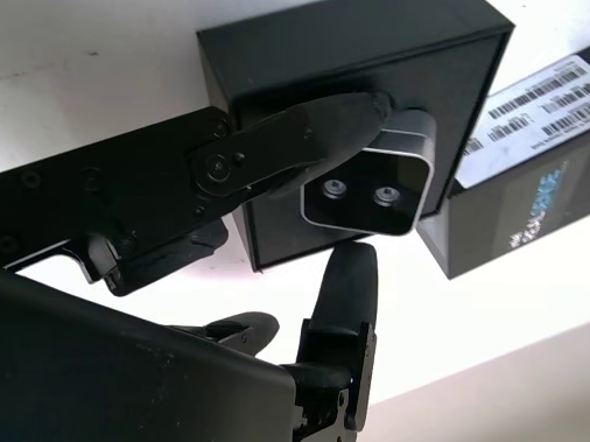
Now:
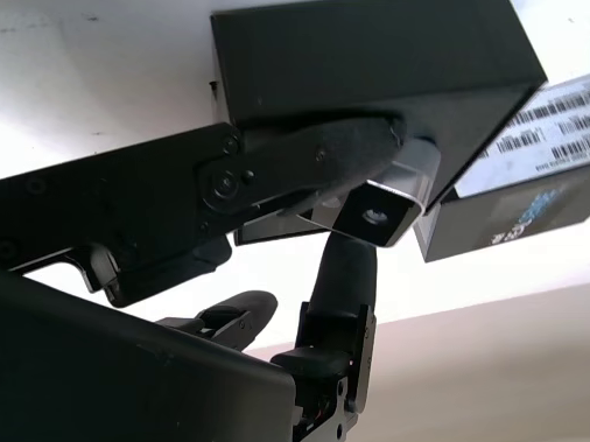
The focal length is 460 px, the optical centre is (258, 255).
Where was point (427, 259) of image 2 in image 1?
[449, 275]
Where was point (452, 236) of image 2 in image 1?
[469, 239]
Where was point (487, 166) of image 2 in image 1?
[484, 155]
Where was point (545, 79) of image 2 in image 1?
[515, 31]
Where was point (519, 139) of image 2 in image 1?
[508, 126]
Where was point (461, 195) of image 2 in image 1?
[466, 186]
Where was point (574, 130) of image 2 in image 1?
[558, 107]
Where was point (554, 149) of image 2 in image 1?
[544, 128]
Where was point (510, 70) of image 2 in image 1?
[477, 29]
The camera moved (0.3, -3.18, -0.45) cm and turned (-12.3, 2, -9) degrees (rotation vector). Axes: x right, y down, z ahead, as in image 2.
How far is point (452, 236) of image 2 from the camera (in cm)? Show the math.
In image 1: (469, 239)
Lens distortion: small
With the camera's turn undone = (469, 239) rotated by (12.3, -2, 9) degrees = (462, 172)
Disparity in y = 172 − 236 = -64 px
Pixels from centre = 172 − 255 = -83 px
Depth = (focal length × move down − pixels from centre × move ahead) / disparity = (460 × (-3.18) − (-83) × (-0.45)) / (-64) = (-1462.8 − 37.35) / (-64) = -1500.15 / (-64) = 23.4 cm
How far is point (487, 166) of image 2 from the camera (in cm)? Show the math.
In image 1: (484, 155)
Lens distortion: small
With the camera's turn undone = (484, 155) rotated by (12.3, -2, 9) degrees = (499, 87)
Disparity in y = 87 − 166 = -79 px
Pixels from centre = 87 − 255 = -168 px
Depth = (focal length × move down − pixels from centre × move ahead) / disparity = (460 × (-3.18) − (-168) × (-0.45)) / (-79) = (-1462.8 − 75.6) / (-79) = -1538.4 / (-79) = 19.5 cm
